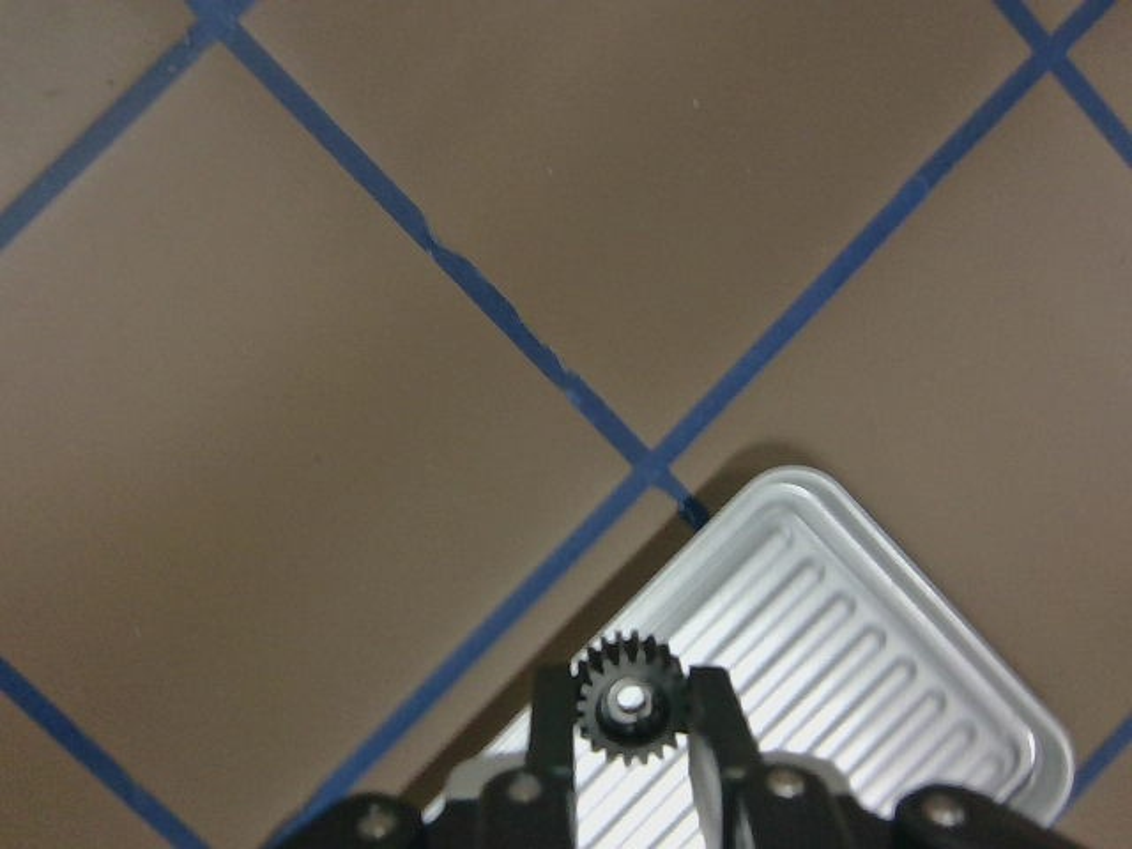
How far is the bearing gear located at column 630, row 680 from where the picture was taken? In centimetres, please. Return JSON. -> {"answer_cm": 14.8}
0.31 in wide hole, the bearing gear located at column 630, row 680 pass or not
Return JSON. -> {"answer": false}
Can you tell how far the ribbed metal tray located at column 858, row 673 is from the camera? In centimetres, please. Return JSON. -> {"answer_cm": 35.0}
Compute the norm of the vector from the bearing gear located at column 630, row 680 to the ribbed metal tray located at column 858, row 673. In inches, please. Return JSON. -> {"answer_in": 9.4}
